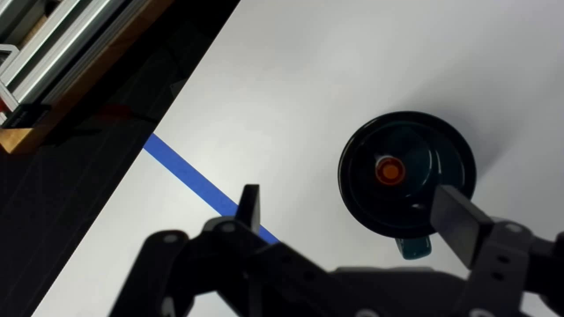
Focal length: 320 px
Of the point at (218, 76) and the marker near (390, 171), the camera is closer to the marker near (390, 171).
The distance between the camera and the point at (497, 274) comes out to 9 cm.
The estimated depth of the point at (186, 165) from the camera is 39 cm.
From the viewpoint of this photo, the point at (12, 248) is 136 cm away.
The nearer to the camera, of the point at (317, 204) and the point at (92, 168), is the point at (317, 204).
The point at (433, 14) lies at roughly 32 cm from the camera.
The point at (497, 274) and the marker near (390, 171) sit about 14 cm from each other.
